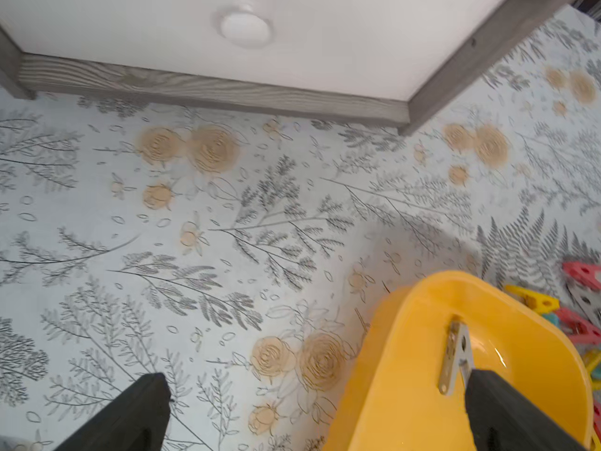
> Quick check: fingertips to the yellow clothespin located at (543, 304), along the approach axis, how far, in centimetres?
16.5 centimetres.
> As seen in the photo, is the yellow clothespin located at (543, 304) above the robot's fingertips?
Yes.
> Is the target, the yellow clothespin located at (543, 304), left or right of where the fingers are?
Right.
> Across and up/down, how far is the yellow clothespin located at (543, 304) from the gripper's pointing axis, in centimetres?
Right by 21.7 centimetres; down by 12.5 centimetres.
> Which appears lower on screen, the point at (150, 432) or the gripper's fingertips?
The point at (150, 432).
